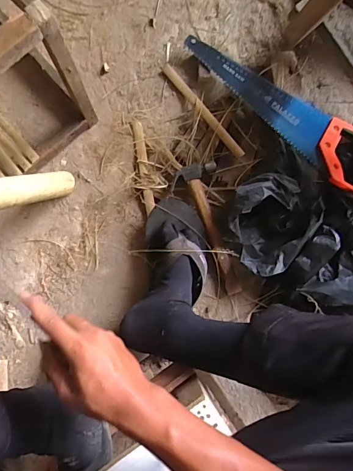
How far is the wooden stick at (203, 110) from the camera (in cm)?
69.9
